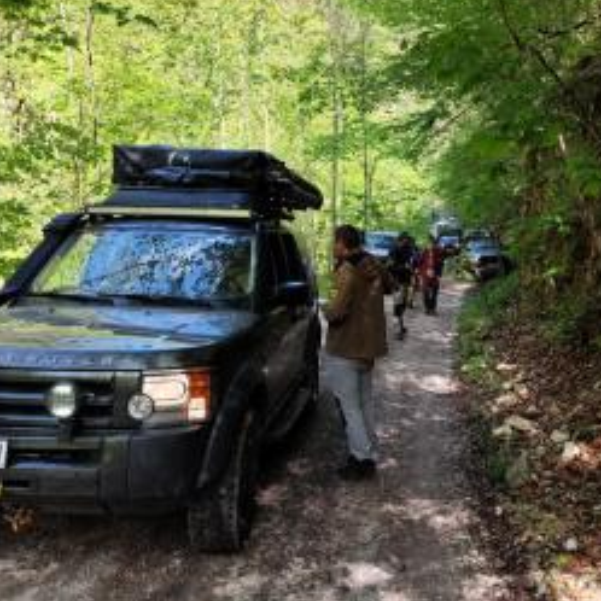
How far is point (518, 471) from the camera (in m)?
5.547
